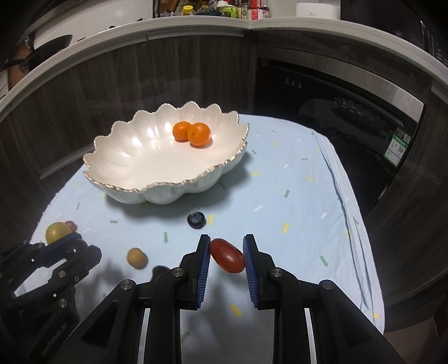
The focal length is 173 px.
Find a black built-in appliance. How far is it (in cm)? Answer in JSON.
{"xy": [331, 112], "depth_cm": 37.5}
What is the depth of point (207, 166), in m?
0.283
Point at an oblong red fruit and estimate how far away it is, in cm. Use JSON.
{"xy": [227, 255], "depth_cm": 11.0}
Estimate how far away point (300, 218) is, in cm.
21.7
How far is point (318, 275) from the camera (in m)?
0.160
